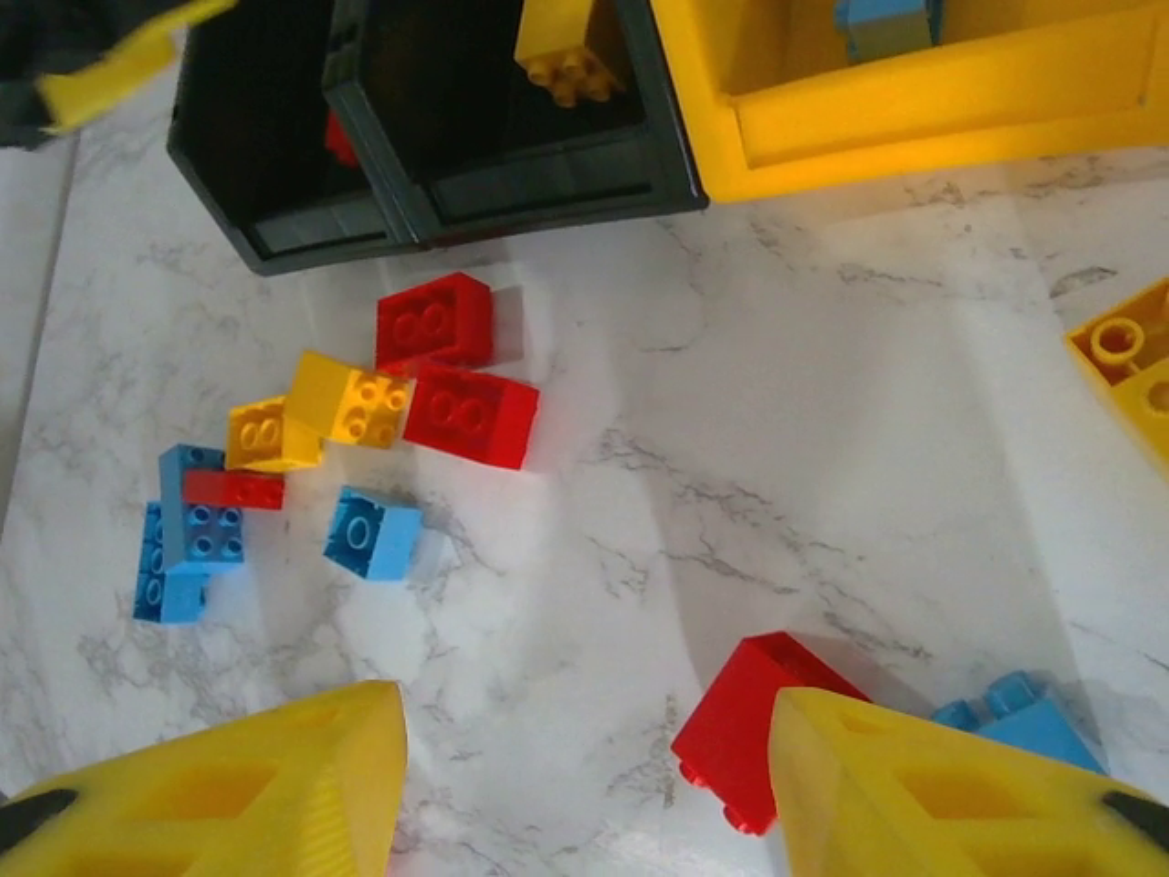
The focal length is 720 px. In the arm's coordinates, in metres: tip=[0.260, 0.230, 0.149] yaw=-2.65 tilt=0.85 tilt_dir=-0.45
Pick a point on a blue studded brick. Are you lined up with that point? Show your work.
Blue studded brick: pixel (1023, 722)
Going straight down, the gripper lands at: (857, 661)
Gap right in the picture ≈ 0.041 m
Gap up in the picture ≈ -0.010 m
Picture right, in the arm's axes = (cos(yaw), sin(yaw)) = (cos(-2.65), sin(-2.65)) = (-0.882, -0.472)
Picture up, in the arm's axes = (-sin(yaw), cos(yaw)) = (0.472, -0.882)
Move = gap right · picture right + gap up · picture up = 0.041 · (-0.882, -0.472) + (-0.010) · (0.472, -0.882) = (-0.041, -0.011) m
Goal = tip + move = (0.260, 0.230) + (-0.041, -0.011) = (0.219, 0.219) m
Distance to move = √((-0.041)² + (-0.011)²) = 0.042 m
Lined up (within 0.02 m)? 0.042 ≥ 0.02, so no
